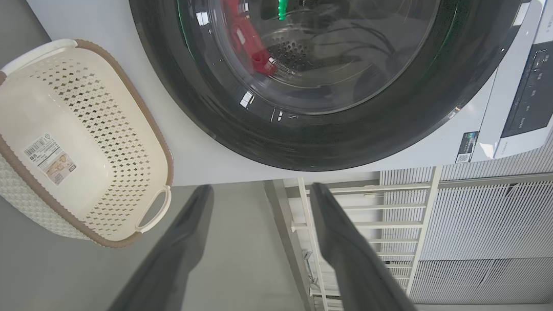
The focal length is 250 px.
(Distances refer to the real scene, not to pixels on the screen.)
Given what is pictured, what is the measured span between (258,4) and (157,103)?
25.6 cm

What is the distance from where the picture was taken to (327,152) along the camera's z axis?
440 mm

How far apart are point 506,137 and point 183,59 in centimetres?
56.1

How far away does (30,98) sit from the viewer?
39.4cm

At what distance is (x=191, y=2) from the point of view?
35.7 centimetres

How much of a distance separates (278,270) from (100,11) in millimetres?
1805

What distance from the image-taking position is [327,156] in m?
0.442

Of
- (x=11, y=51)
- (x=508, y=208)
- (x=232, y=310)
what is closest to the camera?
(x=11, y=51)

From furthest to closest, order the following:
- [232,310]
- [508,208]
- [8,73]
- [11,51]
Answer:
[508,208] > [232,310] > [11,51] > [8,73]

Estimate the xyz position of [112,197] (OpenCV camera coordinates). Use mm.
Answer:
(-340, 87, 489)

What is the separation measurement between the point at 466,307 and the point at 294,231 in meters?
2.231

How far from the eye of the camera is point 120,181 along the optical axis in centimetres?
51.9

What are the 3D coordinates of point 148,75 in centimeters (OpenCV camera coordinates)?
(-22.9, -14.4, 43.7)

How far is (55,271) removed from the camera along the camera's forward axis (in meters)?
0.388

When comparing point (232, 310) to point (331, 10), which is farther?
point (232, 310)

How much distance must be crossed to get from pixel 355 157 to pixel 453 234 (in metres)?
2.022

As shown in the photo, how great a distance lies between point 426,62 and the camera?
0.359m

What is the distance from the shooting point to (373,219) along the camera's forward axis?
1857 mm

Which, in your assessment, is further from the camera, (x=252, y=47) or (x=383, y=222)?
(x=383, y=222)

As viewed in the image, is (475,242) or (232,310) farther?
(475,242)

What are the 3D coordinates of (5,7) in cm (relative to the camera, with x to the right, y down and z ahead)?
(-44.3, -24.6, 36.4)

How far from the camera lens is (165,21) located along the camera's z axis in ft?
1.152

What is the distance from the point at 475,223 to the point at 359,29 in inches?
81.30
